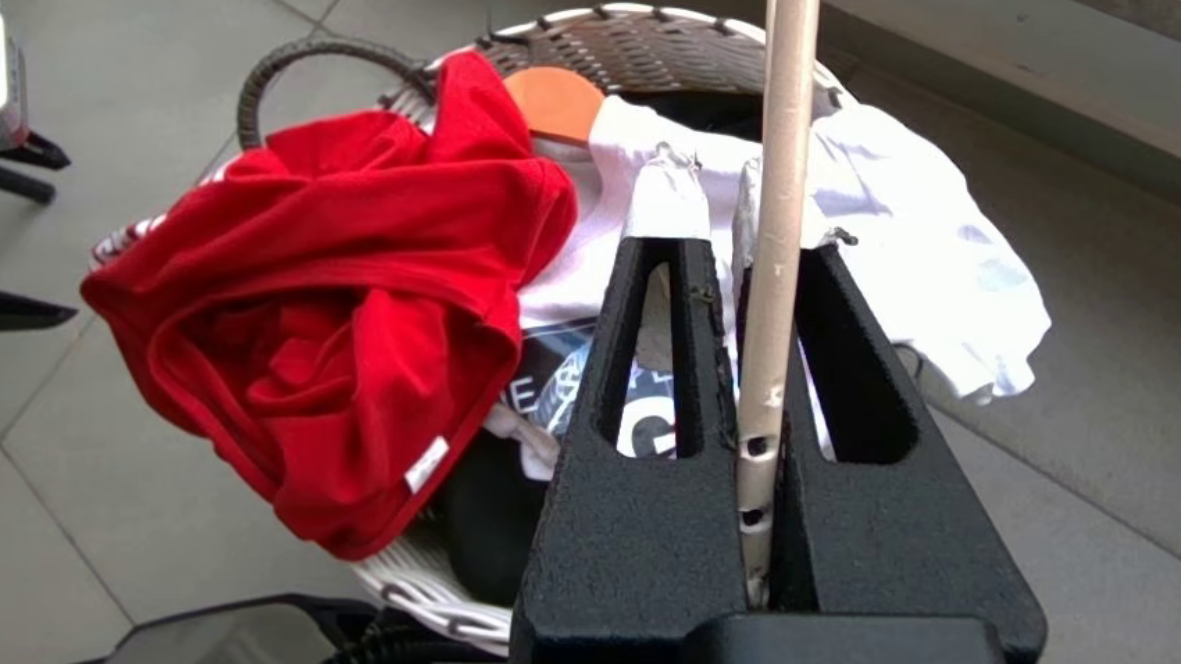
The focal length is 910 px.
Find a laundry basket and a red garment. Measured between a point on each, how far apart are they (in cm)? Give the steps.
Laundry basket: pixel (648, 49), depth ≈ 52.5 cm
Red garment: pixel (309, 306), depth ≈ 43.4 cm
Offset in the image plane ≈ 21.6 cm
Depth offset = 52.5 − 43.4 = 9.1 cm
Straight-line distance = √(offset in the image plane² + depth offset²) = √(21.6² + 9.1²) = 23.4 cm
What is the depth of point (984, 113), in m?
0.763
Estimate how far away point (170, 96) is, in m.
1.108
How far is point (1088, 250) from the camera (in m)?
0.705
